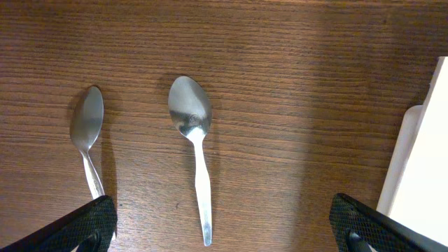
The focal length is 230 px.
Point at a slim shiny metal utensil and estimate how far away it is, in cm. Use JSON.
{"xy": [89, 109], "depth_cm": 15.6}
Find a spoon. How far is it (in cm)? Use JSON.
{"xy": [189, 103], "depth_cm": 15.5}
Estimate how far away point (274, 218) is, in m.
0.180
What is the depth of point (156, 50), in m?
0.151
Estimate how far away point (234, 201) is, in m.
0.178
